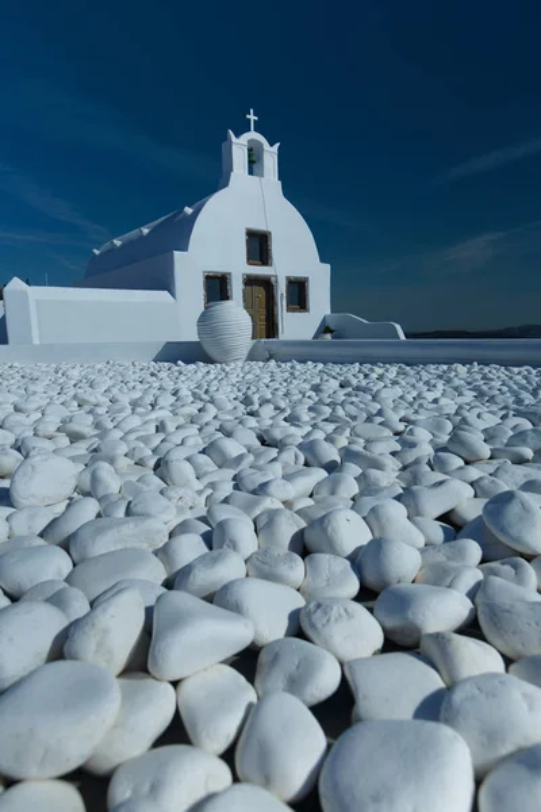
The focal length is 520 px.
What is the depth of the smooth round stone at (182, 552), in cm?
102.1
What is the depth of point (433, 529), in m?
1.171
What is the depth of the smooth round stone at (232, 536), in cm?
105.5
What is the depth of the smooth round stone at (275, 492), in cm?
137.6
